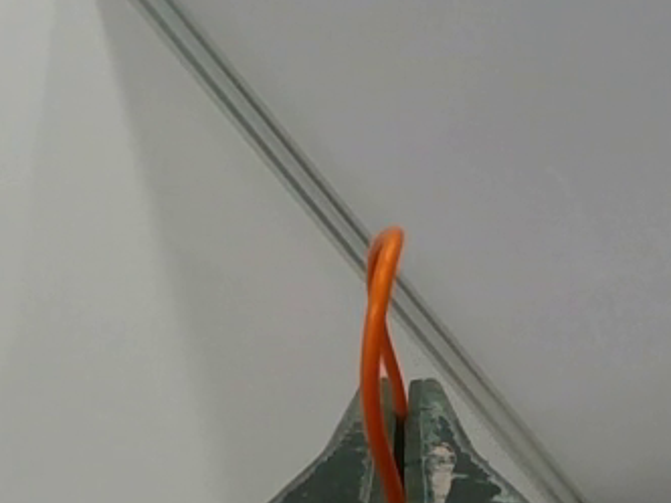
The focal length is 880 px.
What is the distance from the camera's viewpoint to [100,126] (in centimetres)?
83.4

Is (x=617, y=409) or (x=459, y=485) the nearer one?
(x=459, y=485)

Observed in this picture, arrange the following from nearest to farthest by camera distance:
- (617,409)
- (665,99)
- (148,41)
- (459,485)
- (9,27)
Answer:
(459,485) < (665,99) < (9,27) < (148,41) < (617,409)

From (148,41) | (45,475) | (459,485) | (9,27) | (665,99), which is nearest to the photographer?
(459,485)

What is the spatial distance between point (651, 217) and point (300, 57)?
0.383m

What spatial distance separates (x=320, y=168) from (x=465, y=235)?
0.574 feet

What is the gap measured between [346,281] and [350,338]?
0.067 metres

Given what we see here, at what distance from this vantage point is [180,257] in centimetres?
84.1

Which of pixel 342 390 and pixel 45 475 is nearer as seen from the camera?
pixel 45 475

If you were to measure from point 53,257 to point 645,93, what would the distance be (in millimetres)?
528

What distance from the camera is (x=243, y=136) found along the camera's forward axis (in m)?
0.950

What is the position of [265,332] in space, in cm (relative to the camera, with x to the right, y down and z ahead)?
(-6.7, 8.1, 87.5)

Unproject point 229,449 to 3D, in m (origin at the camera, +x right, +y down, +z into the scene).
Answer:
(-0.094, 0.180, 0.796)

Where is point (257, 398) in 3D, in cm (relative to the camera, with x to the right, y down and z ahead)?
(-7.3, 14.1, 84.0)

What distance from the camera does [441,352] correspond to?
1018mm

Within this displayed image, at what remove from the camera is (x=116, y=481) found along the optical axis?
28.21 inches

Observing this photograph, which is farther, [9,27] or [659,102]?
[9,27]

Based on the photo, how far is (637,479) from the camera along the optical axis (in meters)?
1.018

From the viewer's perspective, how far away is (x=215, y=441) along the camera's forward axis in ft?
2.596

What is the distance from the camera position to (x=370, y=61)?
2.823ft

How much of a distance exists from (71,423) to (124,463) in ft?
0.180

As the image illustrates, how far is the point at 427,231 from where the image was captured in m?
0.946

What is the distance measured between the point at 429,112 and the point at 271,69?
0.174 metres
